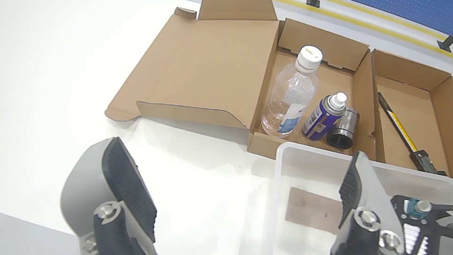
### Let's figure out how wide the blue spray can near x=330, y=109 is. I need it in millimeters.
39 millimeters.

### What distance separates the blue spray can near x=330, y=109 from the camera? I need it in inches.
14.4 inches.

